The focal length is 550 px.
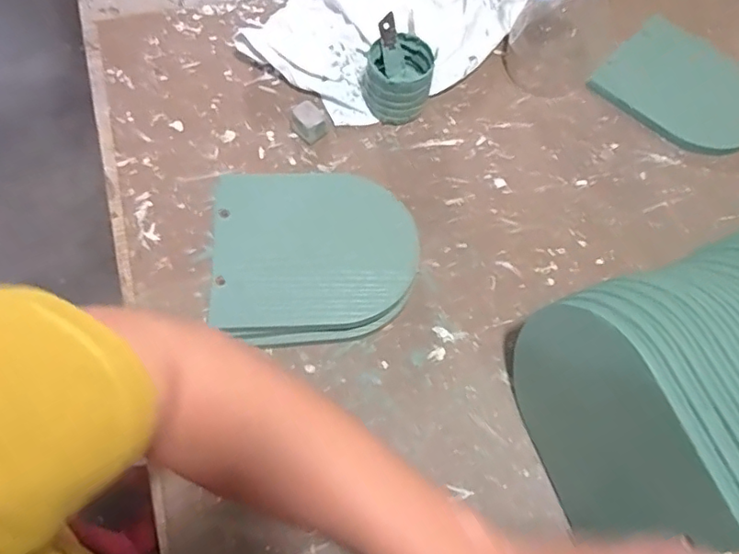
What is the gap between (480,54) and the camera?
1.938ft

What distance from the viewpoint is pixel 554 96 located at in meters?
0.596

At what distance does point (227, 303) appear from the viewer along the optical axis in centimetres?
44.9

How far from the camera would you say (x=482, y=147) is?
0.564 m

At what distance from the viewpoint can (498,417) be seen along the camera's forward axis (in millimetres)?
449

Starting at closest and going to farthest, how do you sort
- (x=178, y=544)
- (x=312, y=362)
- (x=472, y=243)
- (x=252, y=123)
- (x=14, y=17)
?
(x=178, y=544) < (x=312, y=362) < (x=472, y=243) < (x=252, y=123) < (x=14, y=17)

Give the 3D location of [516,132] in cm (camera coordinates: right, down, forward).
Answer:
(15.5, -15.3, 57.5)

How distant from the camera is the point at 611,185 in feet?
1.806

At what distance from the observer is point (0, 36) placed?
205.0 cm

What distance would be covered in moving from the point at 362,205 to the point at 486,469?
0.246 metres

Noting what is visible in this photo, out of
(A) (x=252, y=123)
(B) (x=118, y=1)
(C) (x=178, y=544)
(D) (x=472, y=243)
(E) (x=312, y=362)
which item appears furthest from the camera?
(B) (x=118, y=1)

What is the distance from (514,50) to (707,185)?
24.9cm

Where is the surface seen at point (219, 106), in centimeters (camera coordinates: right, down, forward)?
(-15.7, -17.9, 57.9)

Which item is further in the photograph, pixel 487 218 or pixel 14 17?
pixel 14 17

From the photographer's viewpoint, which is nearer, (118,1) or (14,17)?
(118,1)

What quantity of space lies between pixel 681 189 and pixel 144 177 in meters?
0.537

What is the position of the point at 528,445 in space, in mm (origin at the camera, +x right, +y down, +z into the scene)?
(130, 137, 443)

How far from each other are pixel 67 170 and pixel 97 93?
1.415m

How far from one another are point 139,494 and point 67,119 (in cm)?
173.0

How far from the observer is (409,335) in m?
0.477

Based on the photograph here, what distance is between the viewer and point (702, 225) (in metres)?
0.530

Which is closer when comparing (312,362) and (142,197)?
(312,362)

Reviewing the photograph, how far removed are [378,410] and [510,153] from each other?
0.296 metres
